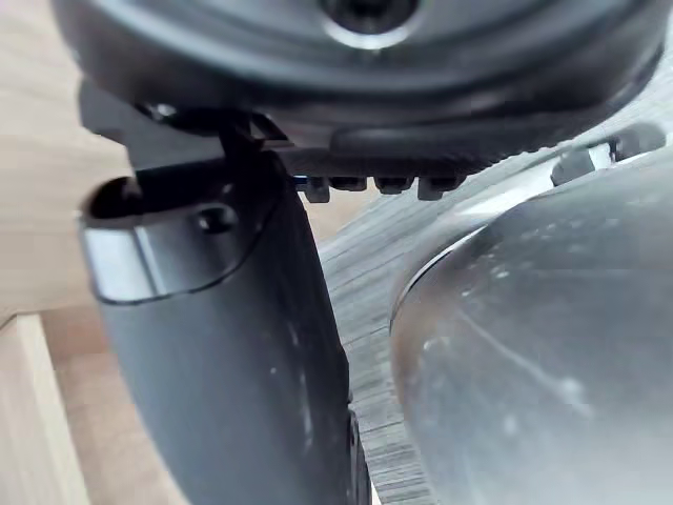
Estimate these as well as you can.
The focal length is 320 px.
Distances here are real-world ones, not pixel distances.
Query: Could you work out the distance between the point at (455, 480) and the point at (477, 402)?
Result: 5.0 cm
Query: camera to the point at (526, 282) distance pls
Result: 9.1 cm
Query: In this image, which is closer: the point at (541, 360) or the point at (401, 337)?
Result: the point at (541, 360)
